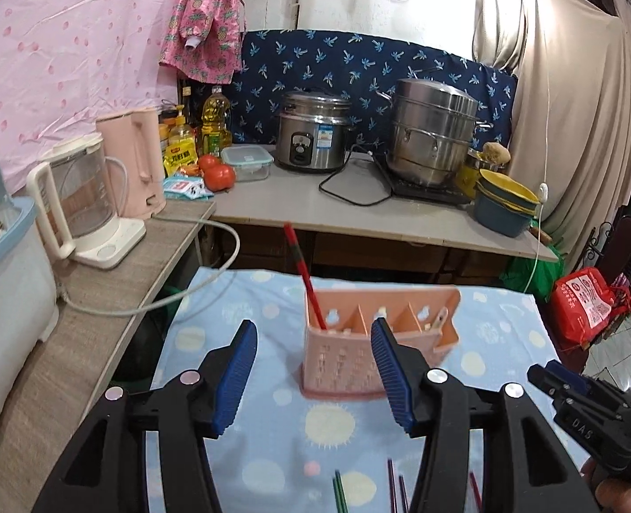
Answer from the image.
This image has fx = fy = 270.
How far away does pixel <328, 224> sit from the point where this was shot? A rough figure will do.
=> 62 centimetres.
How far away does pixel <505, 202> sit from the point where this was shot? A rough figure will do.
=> 63 centimetres.
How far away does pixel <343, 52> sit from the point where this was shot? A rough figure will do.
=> 83 centimetres.
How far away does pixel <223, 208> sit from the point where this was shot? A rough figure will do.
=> 64 centimetres.
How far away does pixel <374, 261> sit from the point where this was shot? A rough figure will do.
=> 79 centimetres.
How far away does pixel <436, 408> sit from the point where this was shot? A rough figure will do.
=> 6 centimetres.
